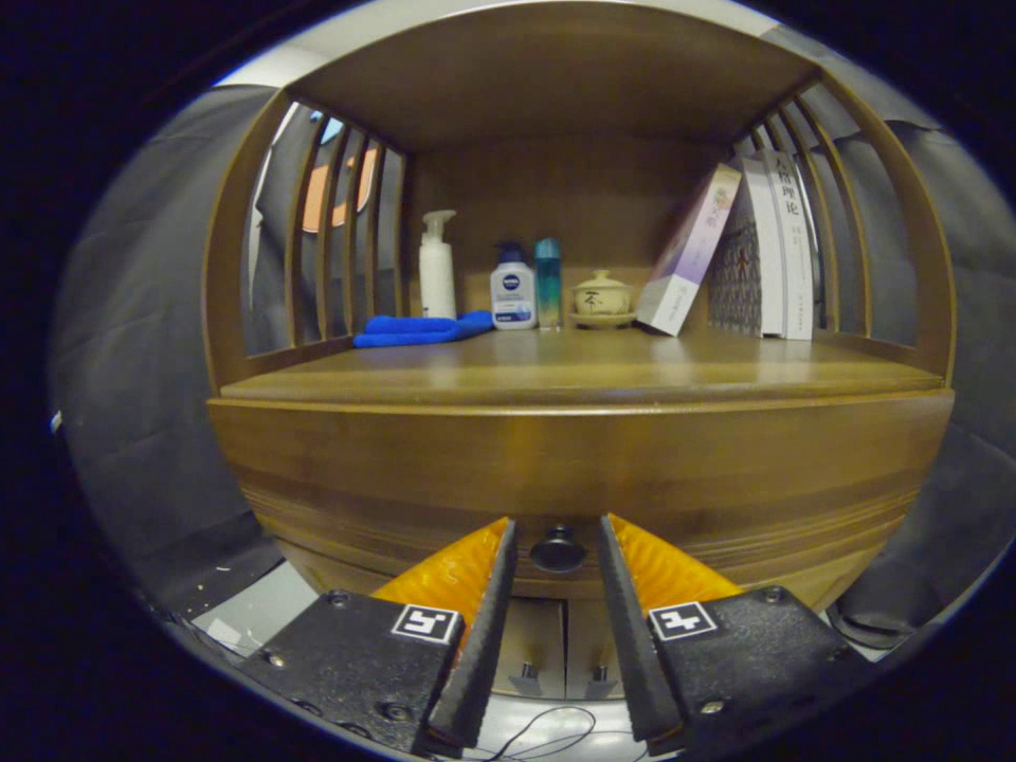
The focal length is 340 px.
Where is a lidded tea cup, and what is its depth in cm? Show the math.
Pixel: (602, 298)
Endpoints: (573, 299), (632, 299)
Size in pixels = 632 − 573 = 59 px
Actual size ≈ 7.3 cm
Depth = focal length × actual size ÷ size in pixels = 340 × 7.3 ÷ 59 = 42.1 cm
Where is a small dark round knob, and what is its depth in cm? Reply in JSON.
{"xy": [559, 551], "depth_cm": 12.5}
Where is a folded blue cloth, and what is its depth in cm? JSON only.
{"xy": [422, 330], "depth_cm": 35.0}
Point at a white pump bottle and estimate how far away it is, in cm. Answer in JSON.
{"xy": [437, 265], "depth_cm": 40.5}
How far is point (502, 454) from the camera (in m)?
0.138
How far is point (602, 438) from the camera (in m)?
0.132
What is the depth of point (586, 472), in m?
0.136
